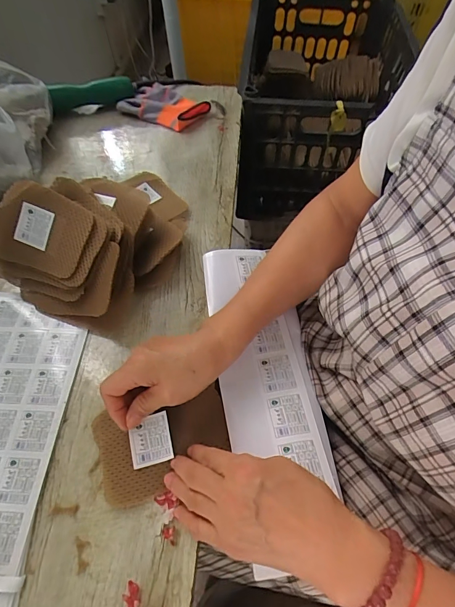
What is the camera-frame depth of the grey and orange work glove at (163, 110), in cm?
63.3
